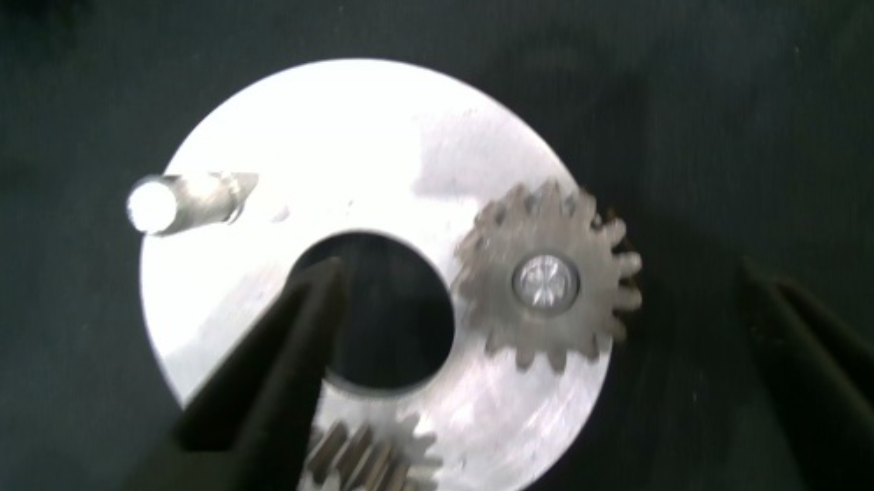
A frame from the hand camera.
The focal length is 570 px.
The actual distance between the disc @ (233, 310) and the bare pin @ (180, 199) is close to 4.3 cm.
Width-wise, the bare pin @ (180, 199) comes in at 1.3 cm.
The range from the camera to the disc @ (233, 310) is 16.7 cm.
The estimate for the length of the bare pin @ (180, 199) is 3.0 cm.
